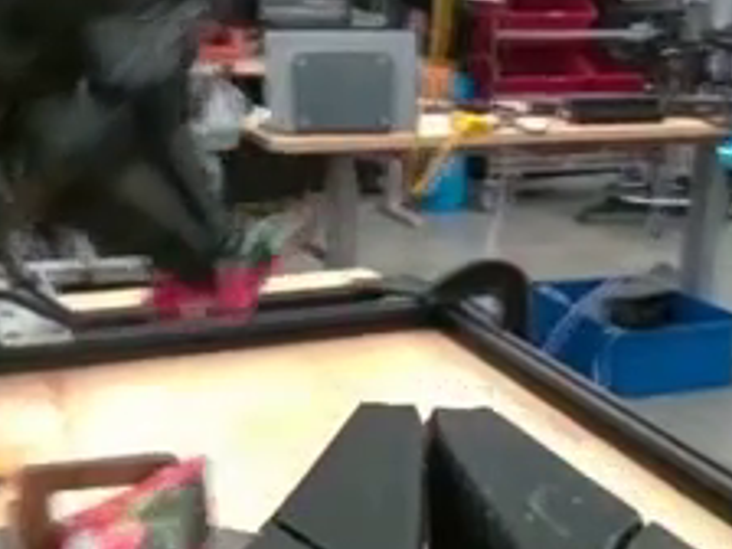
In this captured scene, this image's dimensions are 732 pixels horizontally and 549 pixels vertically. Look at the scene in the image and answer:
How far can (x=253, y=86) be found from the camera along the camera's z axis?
240.0 cm

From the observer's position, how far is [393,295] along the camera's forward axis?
2.766ft

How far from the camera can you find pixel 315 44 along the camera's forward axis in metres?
2.284

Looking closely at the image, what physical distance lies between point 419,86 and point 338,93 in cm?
18.2

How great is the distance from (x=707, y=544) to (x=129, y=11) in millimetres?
373

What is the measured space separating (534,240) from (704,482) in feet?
10.956

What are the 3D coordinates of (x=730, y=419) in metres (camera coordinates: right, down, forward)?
(0.878, 0.350, 2.620)

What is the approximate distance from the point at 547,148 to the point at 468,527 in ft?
8.183

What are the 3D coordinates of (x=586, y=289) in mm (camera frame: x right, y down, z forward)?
(613, 39, 3012)

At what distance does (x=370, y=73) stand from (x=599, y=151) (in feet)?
2.119

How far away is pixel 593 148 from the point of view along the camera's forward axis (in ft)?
8.511

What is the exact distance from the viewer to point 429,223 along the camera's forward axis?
4.099 m

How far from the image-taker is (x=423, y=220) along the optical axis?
4089 millimetres

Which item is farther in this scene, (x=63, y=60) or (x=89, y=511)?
(x=89, y=511)

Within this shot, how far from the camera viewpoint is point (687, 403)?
2.724m

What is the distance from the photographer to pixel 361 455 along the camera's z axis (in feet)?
0.289

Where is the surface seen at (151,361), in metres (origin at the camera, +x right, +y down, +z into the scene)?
(-0.152, 0.061, 0.744)

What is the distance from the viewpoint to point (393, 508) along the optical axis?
7.8 centimetres

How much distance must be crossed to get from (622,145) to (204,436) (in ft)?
7.107
